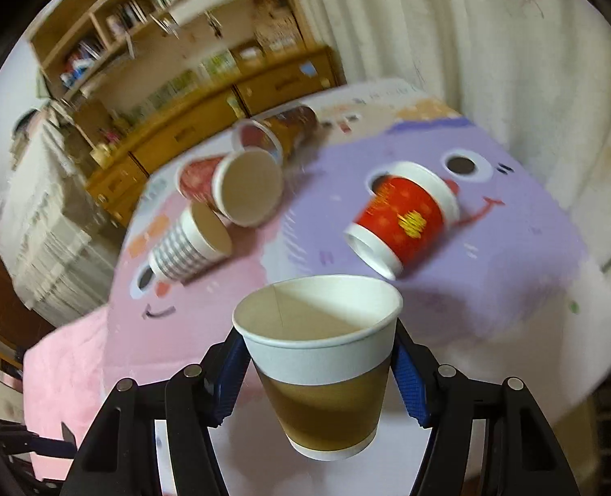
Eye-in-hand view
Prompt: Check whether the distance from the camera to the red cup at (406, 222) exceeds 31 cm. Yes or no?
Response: no

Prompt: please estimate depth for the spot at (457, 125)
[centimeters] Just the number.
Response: 31.5

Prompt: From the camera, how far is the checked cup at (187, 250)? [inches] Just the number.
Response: 9.9

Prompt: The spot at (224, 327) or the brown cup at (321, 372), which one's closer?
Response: brown cup at (321, 372)

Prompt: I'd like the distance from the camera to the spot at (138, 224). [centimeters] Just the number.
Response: 45.6

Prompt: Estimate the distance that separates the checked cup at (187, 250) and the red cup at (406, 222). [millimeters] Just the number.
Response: 220

